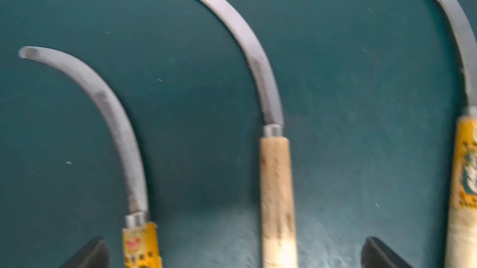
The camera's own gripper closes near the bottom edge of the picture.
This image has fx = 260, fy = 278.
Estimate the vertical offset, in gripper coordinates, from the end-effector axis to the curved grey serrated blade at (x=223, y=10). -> up 2.4 inches
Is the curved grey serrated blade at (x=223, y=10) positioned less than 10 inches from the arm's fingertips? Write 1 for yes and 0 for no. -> 1
